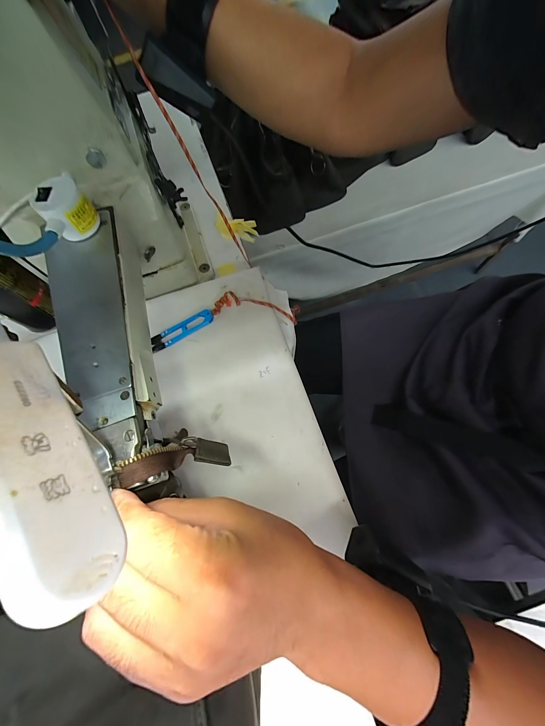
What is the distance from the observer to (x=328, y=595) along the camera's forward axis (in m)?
0.15

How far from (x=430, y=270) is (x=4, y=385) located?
1269 millimetres

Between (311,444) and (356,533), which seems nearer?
(356,533)

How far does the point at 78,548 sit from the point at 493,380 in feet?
1.47

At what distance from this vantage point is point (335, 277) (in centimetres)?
78.7

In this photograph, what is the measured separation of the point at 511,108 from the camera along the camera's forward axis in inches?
8.34

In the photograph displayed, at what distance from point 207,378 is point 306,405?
0.397 ft

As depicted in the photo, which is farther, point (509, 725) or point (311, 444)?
point (311, 444)

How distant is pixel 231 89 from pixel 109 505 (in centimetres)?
37.1

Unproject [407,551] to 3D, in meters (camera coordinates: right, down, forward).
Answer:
(0.158, 0.222, 0.329)

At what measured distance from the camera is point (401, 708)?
0.15 meters

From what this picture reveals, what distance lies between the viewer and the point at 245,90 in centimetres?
27.3

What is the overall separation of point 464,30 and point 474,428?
1.212 ft

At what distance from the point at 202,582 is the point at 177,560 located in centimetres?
1.4

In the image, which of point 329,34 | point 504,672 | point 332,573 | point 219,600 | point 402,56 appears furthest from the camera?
point 329,34

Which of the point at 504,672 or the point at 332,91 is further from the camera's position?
the point at 332,91

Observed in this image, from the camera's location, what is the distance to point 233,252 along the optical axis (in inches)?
16.25

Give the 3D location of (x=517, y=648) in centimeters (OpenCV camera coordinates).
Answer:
(17.7, 20.7, 20.3)

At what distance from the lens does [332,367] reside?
521mm

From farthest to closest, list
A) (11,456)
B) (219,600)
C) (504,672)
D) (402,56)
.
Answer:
(402,56) → (504,672) → (219,600) → (11,456)

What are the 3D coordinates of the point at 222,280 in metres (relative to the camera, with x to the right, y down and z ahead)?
(-0.066, -0.110, 0.371)

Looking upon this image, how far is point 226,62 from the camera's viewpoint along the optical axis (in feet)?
0.83

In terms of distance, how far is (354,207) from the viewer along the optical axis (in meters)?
0.67
